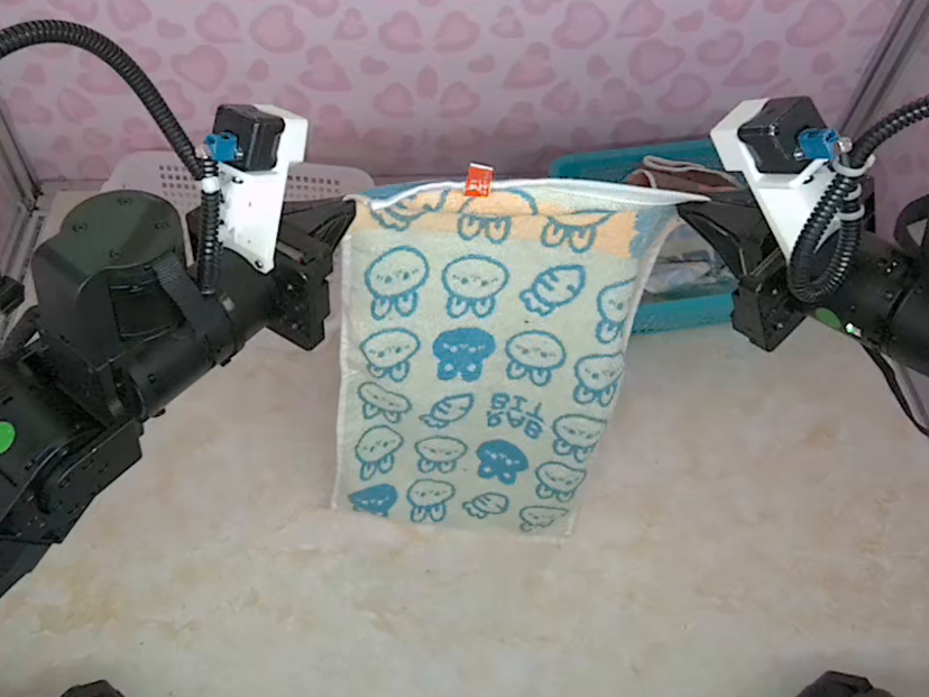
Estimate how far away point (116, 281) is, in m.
0.39
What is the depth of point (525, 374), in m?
0.70
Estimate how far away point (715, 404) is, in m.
1.00
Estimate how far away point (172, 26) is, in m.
1.07
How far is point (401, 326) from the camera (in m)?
0.65
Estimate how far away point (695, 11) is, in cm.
106.0
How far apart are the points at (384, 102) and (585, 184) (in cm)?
65.8
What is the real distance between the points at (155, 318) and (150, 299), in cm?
1.9
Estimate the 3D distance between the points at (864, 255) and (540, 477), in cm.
40.8
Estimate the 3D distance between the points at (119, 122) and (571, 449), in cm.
78.7
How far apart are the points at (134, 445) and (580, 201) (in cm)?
31.0
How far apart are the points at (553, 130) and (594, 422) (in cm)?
58.3
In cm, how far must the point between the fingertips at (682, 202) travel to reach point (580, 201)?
7.4
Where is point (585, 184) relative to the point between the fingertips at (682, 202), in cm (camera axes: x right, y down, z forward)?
-7.1, -1.0, -2.5
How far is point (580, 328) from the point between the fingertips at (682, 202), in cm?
12.9
